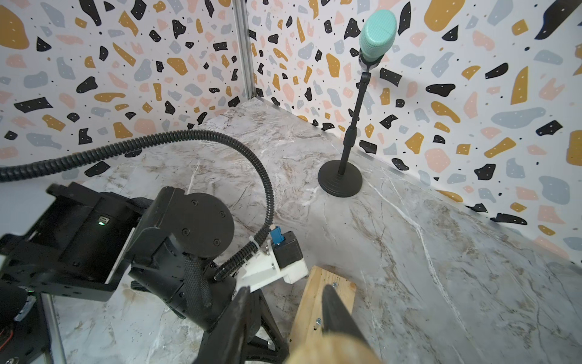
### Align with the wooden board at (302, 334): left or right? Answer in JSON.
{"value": "right"}

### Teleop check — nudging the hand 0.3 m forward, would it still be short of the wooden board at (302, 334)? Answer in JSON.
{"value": false}

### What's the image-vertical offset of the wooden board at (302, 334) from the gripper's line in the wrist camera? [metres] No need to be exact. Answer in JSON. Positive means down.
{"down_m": 0.24}

